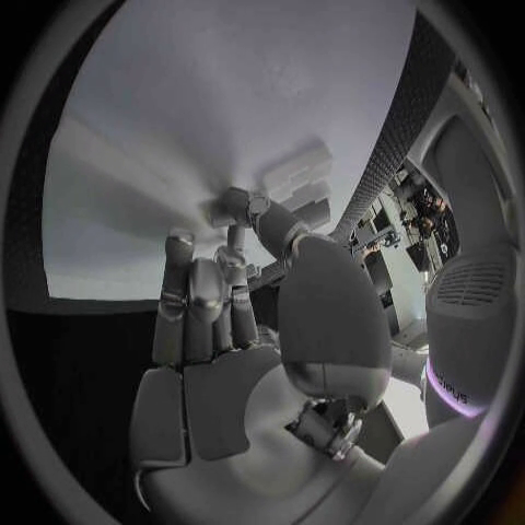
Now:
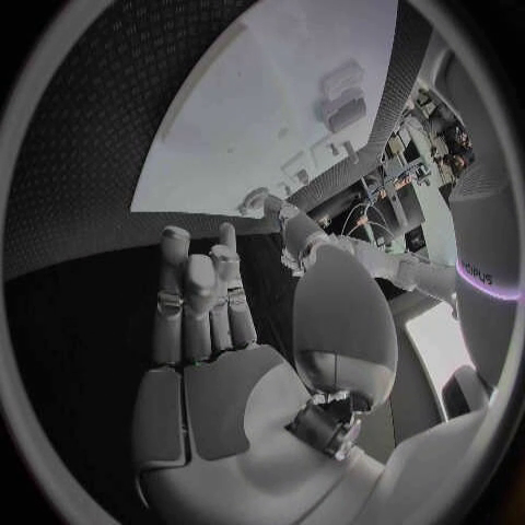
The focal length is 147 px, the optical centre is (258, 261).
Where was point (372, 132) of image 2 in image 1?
[342, 219]
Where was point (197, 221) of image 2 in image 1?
[128, 303]
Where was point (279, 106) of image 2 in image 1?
[190, 213]
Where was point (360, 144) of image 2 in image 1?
[326, 231]
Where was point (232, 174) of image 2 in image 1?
[152, 275]
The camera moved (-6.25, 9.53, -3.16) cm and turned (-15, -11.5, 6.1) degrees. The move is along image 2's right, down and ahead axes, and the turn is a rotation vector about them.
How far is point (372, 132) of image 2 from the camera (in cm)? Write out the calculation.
Match in image 1: (342, 219)
Lens distortion: too large to triangulate
Depth by eye ≈ 24.9 cm
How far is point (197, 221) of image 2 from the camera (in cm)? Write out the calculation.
Match in image 1: (128, 303)
Lens distortion: too large to triangulate
Depth by eye ≈ 30.2 cm
